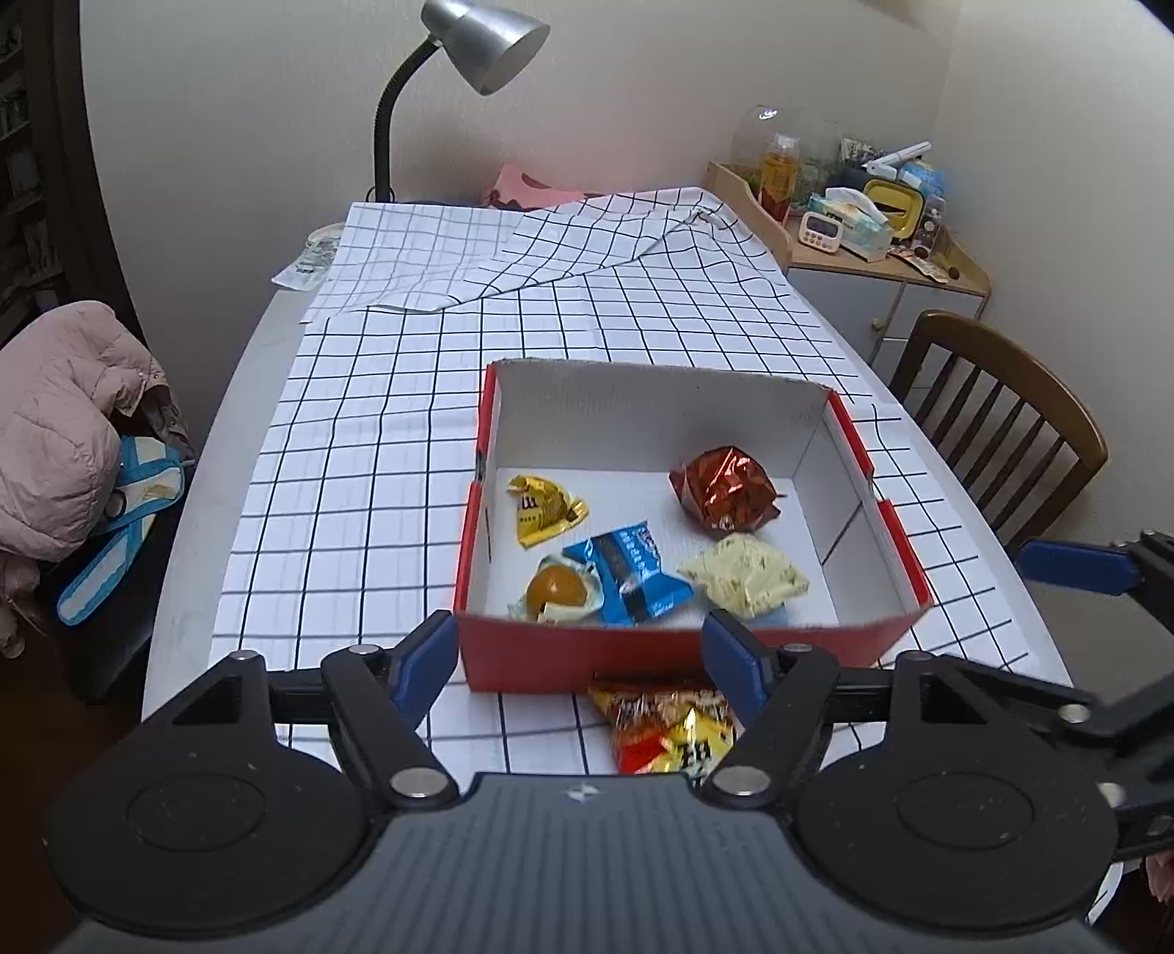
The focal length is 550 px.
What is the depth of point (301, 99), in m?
0.704
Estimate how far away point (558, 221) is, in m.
0.822
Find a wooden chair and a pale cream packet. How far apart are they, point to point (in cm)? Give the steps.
Wooden chair: at (1006, 425), depth ≈ 81.4 cm
Pale cream packet: at (745, 573), depth ≈ 34.8 cm
Gap across the image ≈ 72.5 cm
Depth gap = 81.4 − 34.8 = 46.6 cm
Straight-line distance = √(gap across the image² + depth gap²) = √(72.5² + 46.6²) = 86.2 cm
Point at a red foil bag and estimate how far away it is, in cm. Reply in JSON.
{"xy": [726, 489], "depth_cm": 41.4}
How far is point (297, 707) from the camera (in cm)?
8.4
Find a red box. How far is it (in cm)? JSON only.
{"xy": [682, 646], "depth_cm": 27.6}
